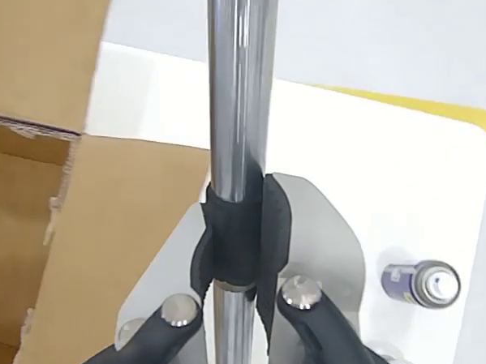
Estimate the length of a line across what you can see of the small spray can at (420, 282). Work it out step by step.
True span ≈ 4.1 cm
Edge pixels: (420, 261), (420, 306)
Apparent span = 306 - 261 = 45 px
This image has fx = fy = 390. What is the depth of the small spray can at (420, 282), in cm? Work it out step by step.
Distance = focal length * true span / apparent span = 390 * 4.1 / 45 = 35.5 cm
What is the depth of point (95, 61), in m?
0.304
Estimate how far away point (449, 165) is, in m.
0.447
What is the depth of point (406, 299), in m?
0.404
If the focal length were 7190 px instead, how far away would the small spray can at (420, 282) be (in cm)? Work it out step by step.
Distance = focal length * true span / apparent span = 7190 * 4.1 / 45 = 655.1 cm
